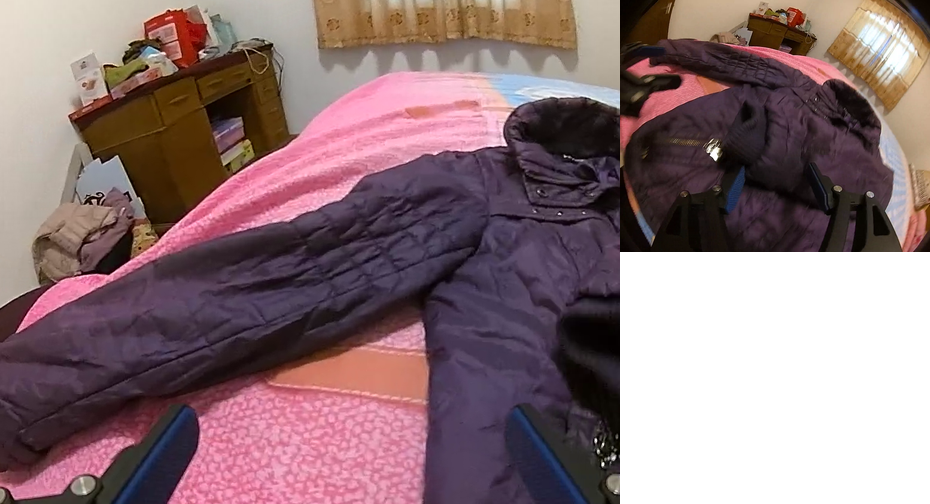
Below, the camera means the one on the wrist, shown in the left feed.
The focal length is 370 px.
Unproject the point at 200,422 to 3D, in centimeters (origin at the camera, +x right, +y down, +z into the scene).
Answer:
(-7.0, 10.1, 20.3)

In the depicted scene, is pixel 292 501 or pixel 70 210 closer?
pixel 292 501

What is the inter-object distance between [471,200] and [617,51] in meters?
2.267

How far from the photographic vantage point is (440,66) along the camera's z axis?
190.8 cm

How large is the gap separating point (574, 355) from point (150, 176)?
171.9 centimetres

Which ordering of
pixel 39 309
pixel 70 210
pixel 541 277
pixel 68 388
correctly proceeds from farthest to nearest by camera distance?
pixel 70 210
pixel 39 309
pixel 541 277
pixel 68 388

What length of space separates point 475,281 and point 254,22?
97.09 inches

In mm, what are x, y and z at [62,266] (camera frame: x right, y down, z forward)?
(-1062, 20, 1323)

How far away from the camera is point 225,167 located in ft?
6.265

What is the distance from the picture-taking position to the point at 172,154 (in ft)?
4.933

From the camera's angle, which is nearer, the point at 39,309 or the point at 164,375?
the point at 164,375

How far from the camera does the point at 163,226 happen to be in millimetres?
1709

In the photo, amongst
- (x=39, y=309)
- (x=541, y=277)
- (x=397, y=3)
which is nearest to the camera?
(x=541, y=277)

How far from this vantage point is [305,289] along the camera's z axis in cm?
23.6

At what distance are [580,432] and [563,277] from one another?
0.404ft

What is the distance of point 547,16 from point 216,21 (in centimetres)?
195.0

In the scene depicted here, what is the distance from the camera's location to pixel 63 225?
1334 millimetres

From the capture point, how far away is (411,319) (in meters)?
0.234

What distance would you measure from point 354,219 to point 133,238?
5.039ft

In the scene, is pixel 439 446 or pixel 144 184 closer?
pixel 439 446

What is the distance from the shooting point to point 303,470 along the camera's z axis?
0.552ft

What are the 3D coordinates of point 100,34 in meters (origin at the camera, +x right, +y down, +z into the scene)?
(-1.156, -1.216, 1.511)

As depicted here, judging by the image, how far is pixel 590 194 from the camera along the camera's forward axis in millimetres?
297
